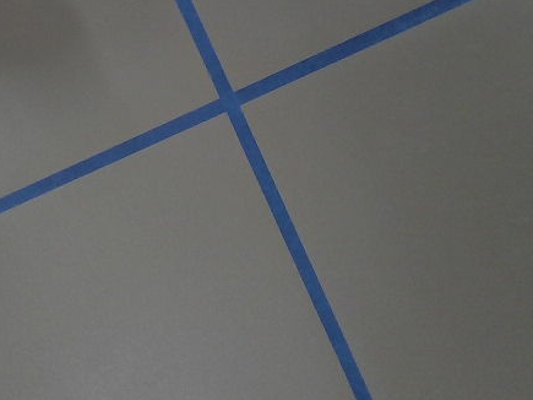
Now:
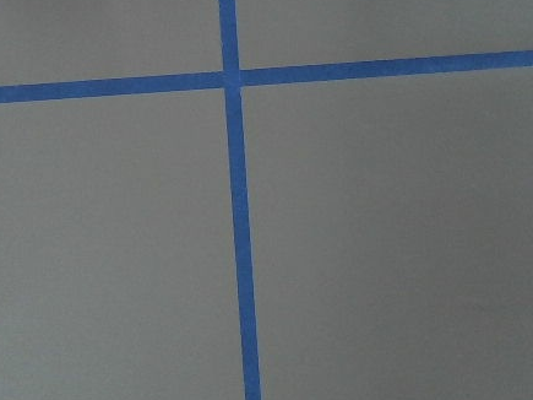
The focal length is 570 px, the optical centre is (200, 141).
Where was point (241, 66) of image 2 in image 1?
[234, 88]
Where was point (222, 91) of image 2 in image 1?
[225, 115]
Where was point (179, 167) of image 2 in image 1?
[213, 192]
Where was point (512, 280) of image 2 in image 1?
out of view
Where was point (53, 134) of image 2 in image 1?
[102, 200]
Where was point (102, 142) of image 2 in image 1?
[143, 194]
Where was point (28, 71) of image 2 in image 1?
[65, 157]
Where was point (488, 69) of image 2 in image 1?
[458, 6]
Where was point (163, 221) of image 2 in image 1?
[216, 242]
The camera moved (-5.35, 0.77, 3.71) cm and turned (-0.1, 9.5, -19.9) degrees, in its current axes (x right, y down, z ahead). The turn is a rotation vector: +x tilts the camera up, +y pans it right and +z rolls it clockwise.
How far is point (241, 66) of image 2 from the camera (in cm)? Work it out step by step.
In image 1: (234, 88)
Lens distortion: small
Corrected for the turn = (234, 88) rotated by (0.1, -9.5, 19.9) degrees = (157, 85)
Parallax in x = 157 - 241 = -84 px
Pixels from centre = 157 - 200 = -43 px
Depth = (focal length * move right - pixels from centre * move ahead) / parallax = (570 * (-5.35) - (-43) * 3.71) / (-84) = (-3049.5 - (-159.53)) / (-84) = -2889.97 / (-84) = 34.4 cm
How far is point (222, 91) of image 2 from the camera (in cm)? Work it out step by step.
In image 1: (225, 115)
Lens distortion: small
Corrected for the turn = (225, 115) rotated by (0.1, -9.5, 19.9) degrees = (140, 108)
Parallax in x = 140 - 222 = -82 px
Pixels from centre = 140 - 200 = -60 px
Depth = (focal length * move right - pixels from centre * move ahead) / parallax = (570 * (-5.35) - (-60) * 3.71) / (-82) = (-3049.5 - (-222.6)) / (-82) = -2826.9 / (-82) = 34.5 cm
